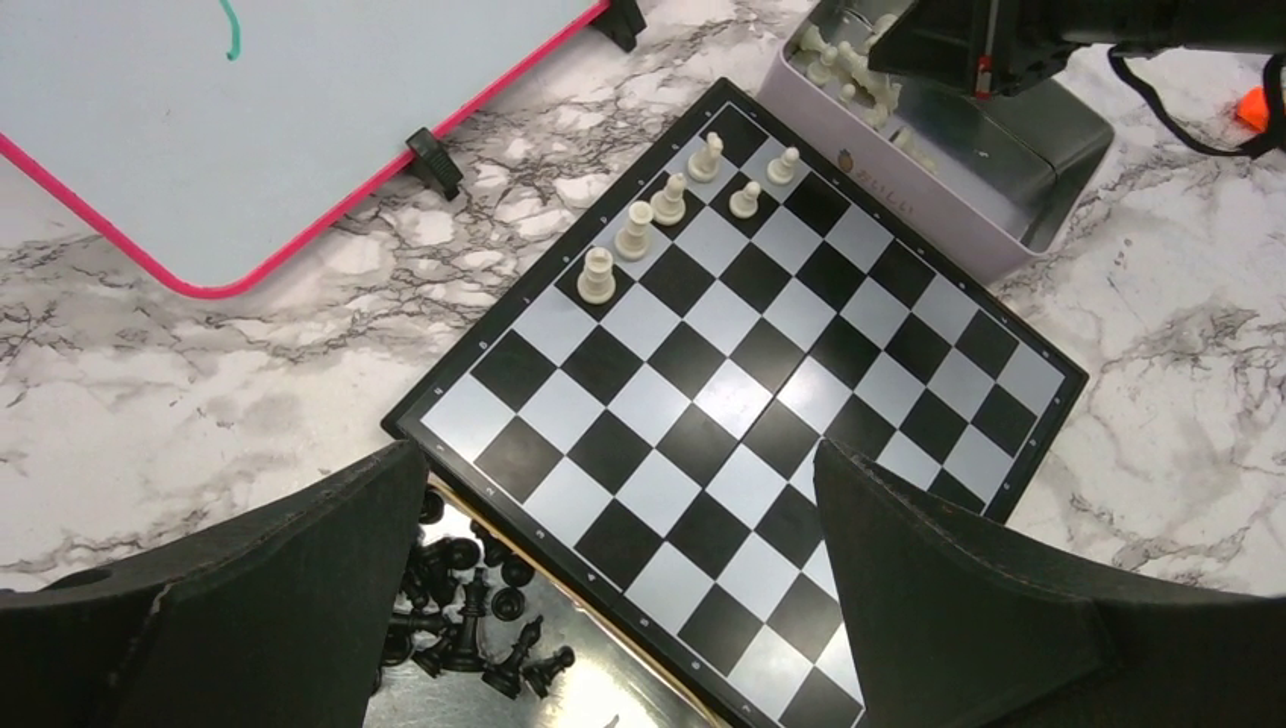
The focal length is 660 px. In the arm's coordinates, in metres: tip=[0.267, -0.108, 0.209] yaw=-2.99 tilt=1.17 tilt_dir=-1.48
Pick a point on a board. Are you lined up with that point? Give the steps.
Board: pixel (622, 420)
Spot straight below the gripper: (575, 518)
Offset right in the image ≈ 0.023 m
Offset up in the image ≈ 0.048 m
Image right, in the arm's axes = (cos(yaw), sin(yaw)) = (cos(-2.99), sin(-2.99)) = (-0.989, -0.151)
Image up, in the arm's axes = (-sin(yaw), cos(yaw)) = (0.151, -0.989)
Move = offset right · image right + offset up · image up = 0.023 · (-0.989, -0.151) + 0.048 · (0.151, -0.989) = (-0.015, -0.051) m
Goal = tip + move = (0.267, -0.108) + (-0.015, -0.051) = (0.252, -0.159) m
Length of the move = √((-0.015)² + (-0.051)²) = 0.053 m
Lined up (within 0.02 m)? 0.053 ≥ 0.02, so no
